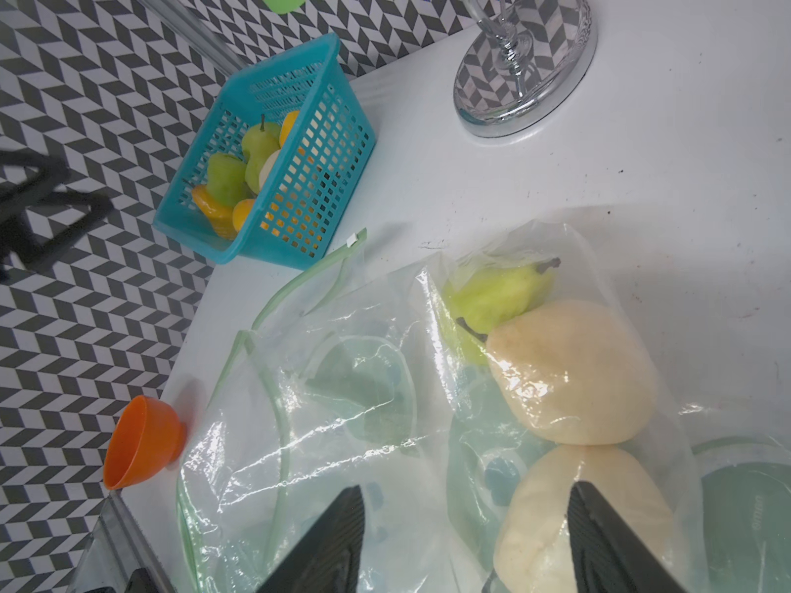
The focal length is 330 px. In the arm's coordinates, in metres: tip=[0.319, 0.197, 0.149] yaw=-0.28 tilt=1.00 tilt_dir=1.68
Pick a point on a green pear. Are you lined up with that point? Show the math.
Green pear: pixel (500, 297)
Going straight down, the gripper lands at: (533, 487)
Offset right in the image: about -0.005 m
Offset up in the image: about 0.089 m
Image right, in the arm's axes = (cos(yaw), sin(yaw)) = (cos(-0.28), sin(-0.28)) = (0.961, -0.276)
Image up, in the arm's axes = (-sin(yaw), cos(yaw)) = (0.276, 0.961)
Move = offset right * image right + offset up * image up = -0.005 * (0.961, -0.276) + 0.089 * (0.276, 0.961) = (0.020, 0.087) m
Target = tip + move = (0.319, 0.197) + (0.020, 0.087) = (0.339, 0.284) m
Length of the move = sqrt(0.020^2 + 0.087^2) = 0.089 m
Lined up (within 0.02 m)? 0.089 >= 0.02, so no
